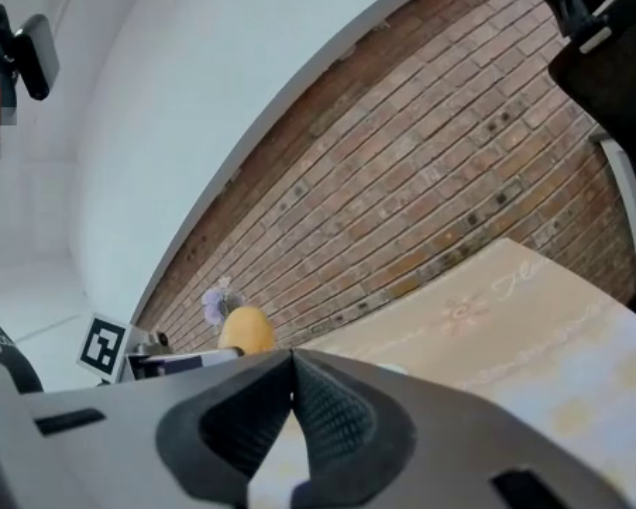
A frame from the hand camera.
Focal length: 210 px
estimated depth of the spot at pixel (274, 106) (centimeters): 57.1
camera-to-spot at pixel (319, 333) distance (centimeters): 86.8
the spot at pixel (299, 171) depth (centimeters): 71.8
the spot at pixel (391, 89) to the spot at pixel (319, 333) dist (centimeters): 92.3
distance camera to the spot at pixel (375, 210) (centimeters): 66.9
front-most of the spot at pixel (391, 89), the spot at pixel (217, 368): spot at pixel (217, 368)
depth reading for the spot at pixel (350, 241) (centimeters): 72.4
